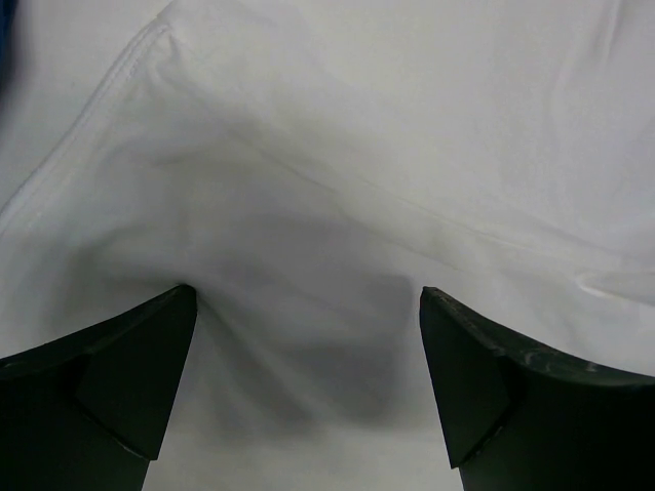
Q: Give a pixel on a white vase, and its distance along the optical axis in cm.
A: I can't find the white vase in this picture.
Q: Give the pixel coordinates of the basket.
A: I can't find the basket in this picture.
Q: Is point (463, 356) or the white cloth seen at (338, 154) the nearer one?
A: Point (463, 356).
